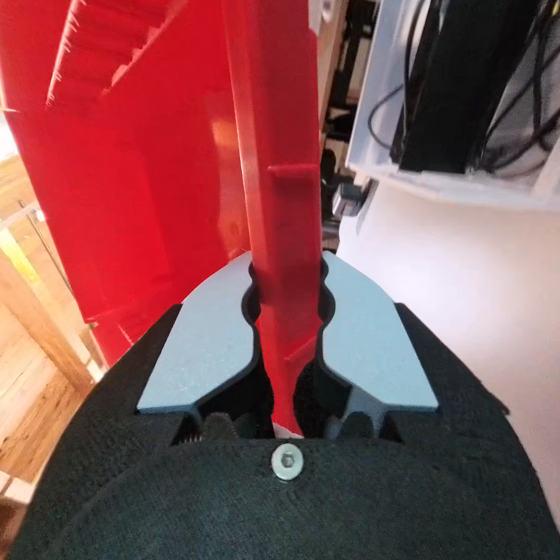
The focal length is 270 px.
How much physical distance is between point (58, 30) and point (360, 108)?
32.6 cm

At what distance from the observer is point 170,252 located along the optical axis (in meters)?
0.312

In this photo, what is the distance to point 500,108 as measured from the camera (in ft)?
0.783

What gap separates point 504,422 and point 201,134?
0.780 ft

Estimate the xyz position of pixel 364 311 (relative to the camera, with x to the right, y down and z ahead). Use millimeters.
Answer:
(28, 10, 89)

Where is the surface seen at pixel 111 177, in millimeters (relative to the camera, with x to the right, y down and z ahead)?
(-169, -104, 277)

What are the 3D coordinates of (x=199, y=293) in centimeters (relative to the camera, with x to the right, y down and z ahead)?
(-2.9, 0.5, 9.9)

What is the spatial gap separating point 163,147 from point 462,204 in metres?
0.307

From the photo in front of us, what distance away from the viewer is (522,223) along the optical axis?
0.674 feet

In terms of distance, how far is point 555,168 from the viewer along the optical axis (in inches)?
5.28

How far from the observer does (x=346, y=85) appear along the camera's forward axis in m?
1.527

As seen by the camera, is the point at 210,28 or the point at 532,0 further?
the point at 532,0

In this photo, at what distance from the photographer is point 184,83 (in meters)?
0.184

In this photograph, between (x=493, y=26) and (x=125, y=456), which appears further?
(x=493, y=26)

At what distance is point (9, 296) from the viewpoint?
2.652 meters

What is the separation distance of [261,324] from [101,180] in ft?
0.845

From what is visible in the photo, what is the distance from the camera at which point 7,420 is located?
2968 mm

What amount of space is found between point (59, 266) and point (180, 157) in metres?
4.006

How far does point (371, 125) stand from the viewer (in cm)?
36.5

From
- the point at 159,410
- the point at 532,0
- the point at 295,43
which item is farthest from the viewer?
the point at 532,0

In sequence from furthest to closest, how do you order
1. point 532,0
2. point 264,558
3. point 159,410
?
point 532,0 → point 159,410 → point 264,558

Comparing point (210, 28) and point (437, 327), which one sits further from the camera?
point (437, 327)

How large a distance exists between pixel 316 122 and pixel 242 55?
32 millimetres
